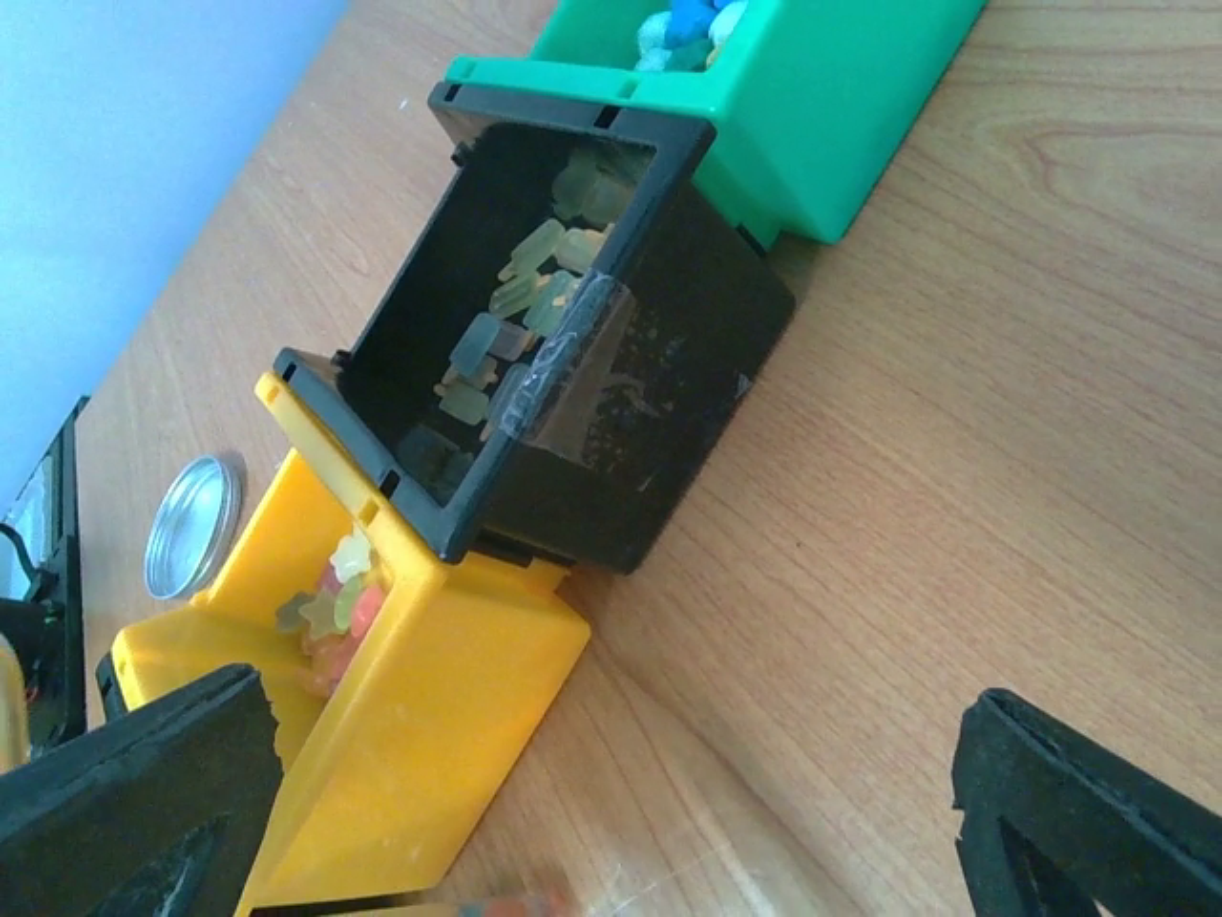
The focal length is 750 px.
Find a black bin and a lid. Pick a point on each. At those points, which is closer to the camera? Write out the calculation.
Black bin: at (613, 411), depth ≈ 19.6 cm
Lid: at (197, 516), depth ≈ 44.8 cm
Depths: 19.6 < 44.8
Closer: black bin
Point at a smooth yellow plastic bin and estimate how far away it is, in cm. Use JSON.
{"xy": [396, 763], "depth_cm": 20.0}
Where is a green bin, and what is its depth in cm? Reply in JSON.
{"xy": [816, 86], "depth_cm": 19.2}
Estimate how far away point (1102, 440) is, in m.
0.169
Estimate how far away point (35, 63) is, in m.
0.587
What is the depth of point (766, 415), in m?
0.228
